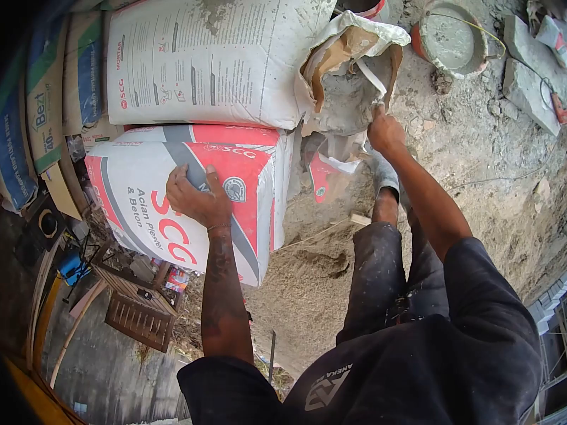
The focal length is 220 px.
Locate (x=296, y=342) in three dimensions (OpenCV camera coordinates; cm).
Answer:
(6.4, 83.4, 122.1)

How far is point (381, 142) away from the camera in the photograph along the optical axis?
0.376 meters

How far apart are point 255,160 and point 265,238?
0.561ft

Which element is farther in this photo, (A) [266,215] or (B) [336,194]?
(B) [336,194]

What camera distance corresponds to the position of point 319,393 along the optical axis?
0.177 metres

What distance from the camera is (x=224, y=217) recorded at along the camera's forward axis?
369mm

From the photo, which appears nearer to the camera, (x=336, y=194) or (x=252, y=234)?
(x=252, y=234)

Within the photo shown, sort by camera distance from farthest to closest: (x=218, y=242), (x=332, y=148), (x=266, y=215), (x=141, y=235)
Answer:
(x=332, y=148) → (x=141, y=235) → (x=266, y=215) → (x=218, y=242)

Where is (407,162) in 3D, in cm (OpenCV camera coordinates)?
(21.9, -9.1, 33.5)

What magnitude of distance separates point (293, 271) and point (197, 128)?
89.0 cm

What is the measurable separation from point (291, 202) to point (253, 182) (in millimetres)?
699

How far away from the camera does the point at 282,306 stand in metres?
1.244

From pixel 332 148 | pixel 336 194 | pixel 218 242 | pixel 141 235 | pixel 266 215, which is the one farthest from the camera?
pixel 336 194

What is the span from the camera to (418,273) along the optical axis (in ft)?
1.518

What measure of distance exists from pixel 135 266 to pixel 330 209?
166.1 cm

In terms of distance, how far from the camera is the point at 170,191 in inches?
14.20

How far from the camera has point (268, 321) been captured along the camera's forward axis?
1445 mm

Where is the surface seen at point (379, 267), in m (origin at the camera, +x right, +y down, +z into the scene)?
(0.254, 0.147, 0.528)

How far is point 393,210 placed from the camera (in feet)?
2.152

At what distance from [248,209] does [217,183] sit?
80mm

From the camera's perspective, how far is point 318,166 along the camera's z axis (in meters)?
0.674

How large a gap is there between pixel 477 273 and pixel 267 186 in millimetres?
364

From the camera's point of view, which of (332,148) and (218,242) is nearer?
(218,242)
